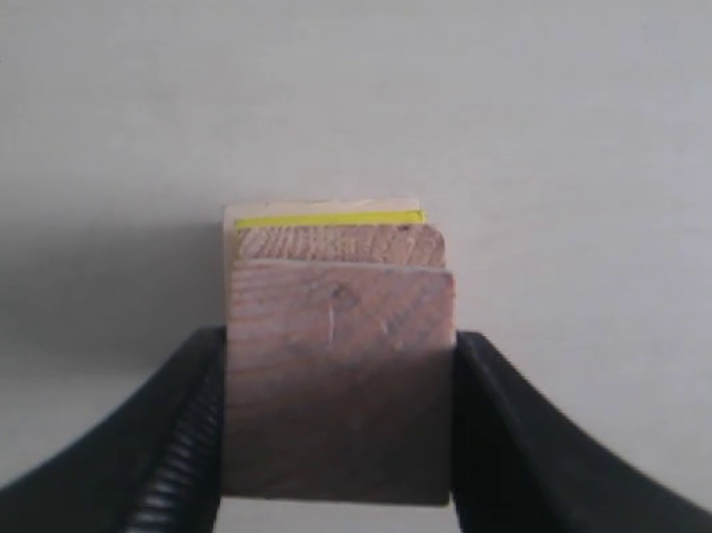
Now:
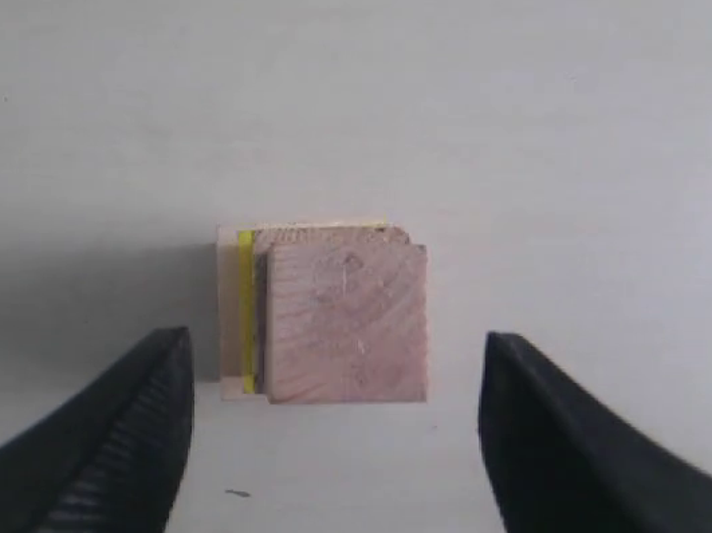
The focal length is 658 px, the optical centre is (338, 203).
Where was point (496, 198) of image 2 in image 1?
[548, 173]
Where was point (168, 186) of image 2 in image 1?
[175, 157]
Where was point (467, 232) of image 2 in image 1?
[513, 211]
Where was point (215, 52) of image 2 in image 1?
[227, 5]
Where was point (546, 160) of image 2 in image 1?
[608, 128]
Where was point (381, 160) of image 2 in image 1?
[415, 128]
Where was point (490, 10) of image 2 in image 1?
out of view
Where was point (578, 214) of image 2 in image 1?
[645, 192]
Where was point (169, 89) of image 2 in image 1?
[177, 46]
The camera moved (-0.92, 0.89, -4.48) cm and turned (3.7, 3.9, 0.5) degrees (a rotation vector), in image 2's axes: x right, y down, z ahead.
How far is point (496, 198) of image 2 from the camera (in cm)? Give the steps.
Match in image 1: (548, 173)
Lens distortion: small
Without the rotation = (548, 173) rotated by (-3.7, -3.9, -0.5) degrees = (499, 214)
Parallax in y = 214 - 198 = 16 px
Pixels from centre = 214 - 203 = 11 px
Depth = (focal length · move down - pixels from centre · move ahead) / parallax = (658 · 0.89 - 11 · (-4.48)) / 16 = (585.62 - (-49.28)) / 16 = 634.9 / 16 = 39.7 cm
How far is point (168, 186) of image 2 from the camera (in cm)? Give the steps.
Match in image 1: (175, 157)
Lens distortion: small
Without the rotation = (175, 157) rotated by (-3.7, -3.9, -0.5) degrees = (127, 201)
Parallax in x = 127 - 168 = -41 px
Pixels from centre = 127 - 338 = -211 px
Depth = (focal length · move right - pixels from centre · move ahead) / parallax = (658 · (-0.92) - (-211) · (-4.48)) / (-41) = (-605.36 - 945.28) / (-41) = -1550.64 / (-41) = 37.8 cm
